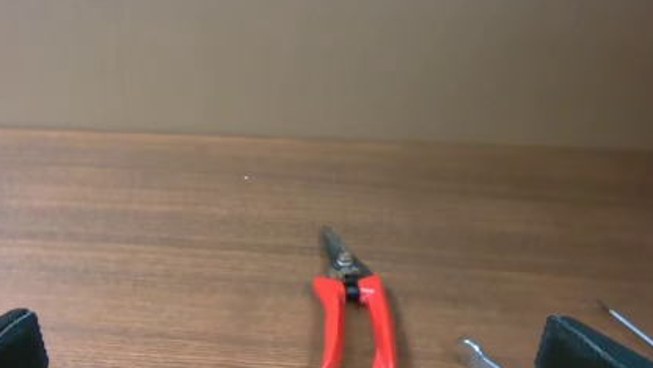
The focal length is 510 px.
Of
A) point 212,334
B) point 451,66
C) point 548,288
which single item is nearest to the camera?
point 212,334

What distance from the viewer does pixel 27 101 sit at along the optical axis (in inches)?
23.82

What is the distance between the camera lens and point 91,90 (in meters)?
0.60

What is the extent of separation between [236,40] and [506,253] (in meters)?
0.37

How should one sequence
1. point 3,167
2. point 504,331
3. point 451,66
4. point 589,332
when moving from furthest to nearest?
point 451,66
point 3,167
point 504,331
point 589,332

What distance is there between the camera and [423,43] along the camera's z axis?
0.59m

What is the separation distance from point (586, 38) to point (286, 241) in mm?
425

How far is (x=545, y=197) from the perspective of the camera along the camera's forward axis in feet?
1.78

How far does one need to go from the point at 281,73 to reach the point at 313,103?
53mm

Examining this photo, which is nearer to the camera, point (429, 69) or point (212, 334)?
point (212, 334)

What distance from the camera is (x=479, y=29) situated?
584 millimetres

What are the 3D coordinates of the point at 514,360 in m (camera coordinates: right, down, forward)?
(0.121, 0.114, 0.346)

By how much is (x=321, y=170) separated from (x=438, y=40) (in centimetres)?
20.4

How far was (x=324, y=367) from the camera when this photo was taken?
0.31 meters

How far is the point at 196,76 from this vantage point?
0.60 metres

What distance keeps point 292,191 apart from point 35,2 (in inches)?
14.53

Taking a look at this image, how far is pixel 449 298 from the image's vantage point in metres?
0.40

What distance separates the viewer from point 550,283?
41.7 cm

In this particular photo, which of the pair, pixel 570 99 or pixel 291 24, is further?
pixel 570 99

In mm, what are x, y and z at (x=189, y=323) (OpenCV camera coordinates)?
(-95, 96, 352)

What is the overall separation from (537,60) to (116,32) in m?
0.49

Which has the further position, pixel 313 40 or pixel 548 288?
pixel 313 40

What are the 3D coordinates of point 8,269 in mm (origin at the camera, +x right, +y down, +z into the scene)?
(-249, 67, 385)
